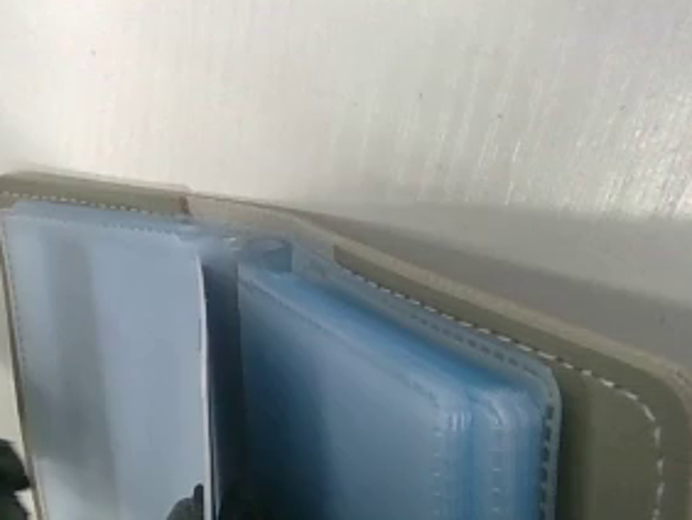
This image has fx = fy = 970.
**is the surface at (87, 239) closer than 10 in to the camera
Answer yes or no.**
yes

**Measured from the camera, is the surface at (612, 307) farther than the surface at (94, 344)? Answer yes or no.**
no

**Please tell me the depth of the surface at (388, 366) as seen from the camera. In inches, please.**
4.2 in

